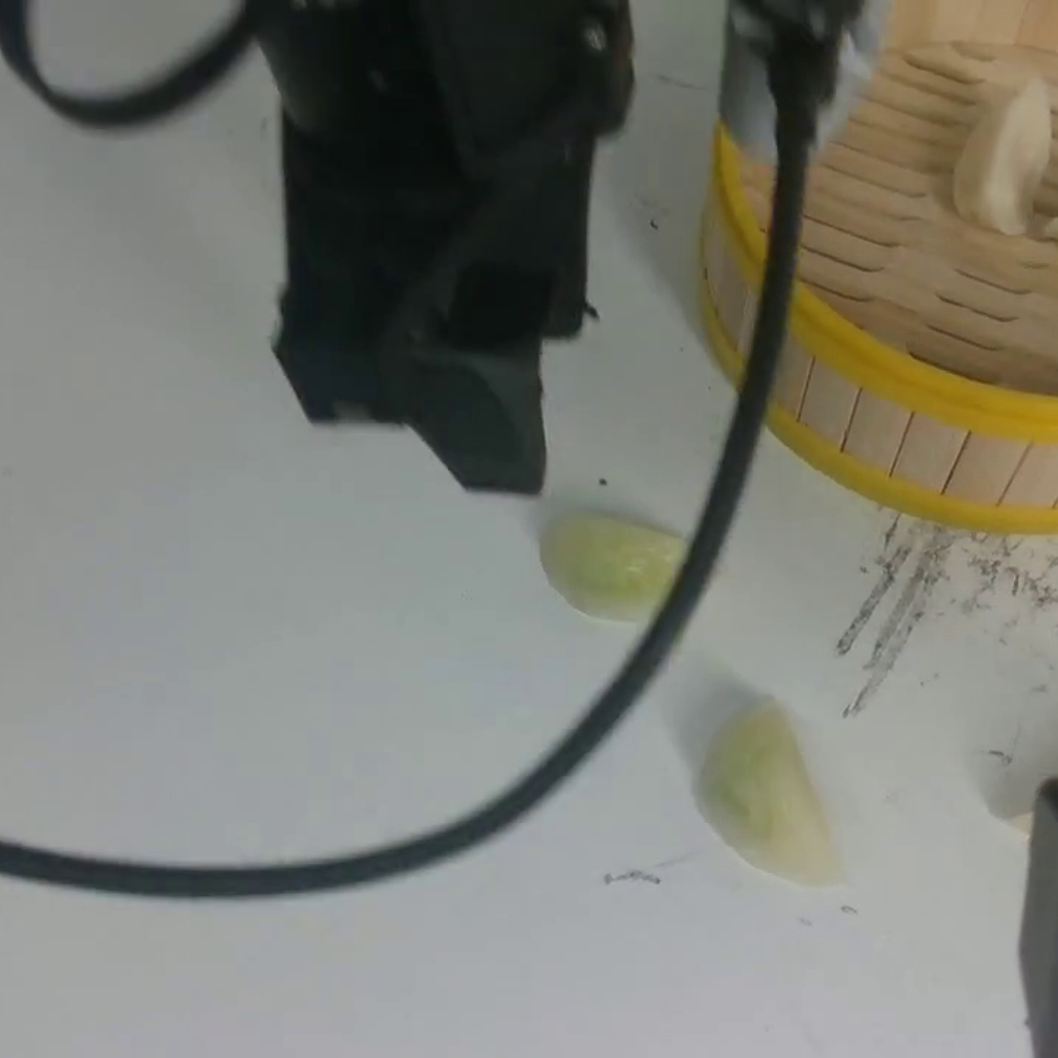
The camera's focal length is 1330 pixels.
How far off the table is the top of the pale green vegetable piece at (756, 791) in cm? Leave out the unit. 2.5
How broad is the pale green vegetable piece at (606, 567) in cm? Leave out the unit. 3.2
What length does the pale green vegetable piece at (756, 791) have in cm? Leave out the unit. 4.9
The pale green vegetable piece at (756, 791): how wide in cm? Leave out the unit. 3.2
